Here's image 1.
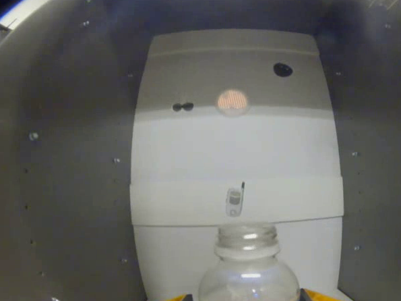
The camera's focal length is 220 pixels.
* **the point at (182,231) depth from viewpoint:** 14.1 inches
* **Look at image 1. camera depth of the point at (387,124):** 7.8 inches
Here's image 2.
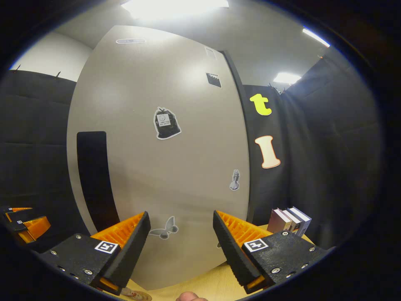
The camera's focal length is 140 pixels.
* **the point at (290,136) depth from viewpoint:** 38.4 inches
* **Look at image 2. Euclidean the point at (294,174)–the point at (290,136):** 14.2 inches
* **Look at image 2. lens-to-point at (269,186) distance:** 34.0 inches
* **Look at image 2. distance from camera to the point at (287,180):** 34.4 inches
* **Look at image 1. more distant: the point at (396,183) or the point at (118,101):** The point at (118,101)
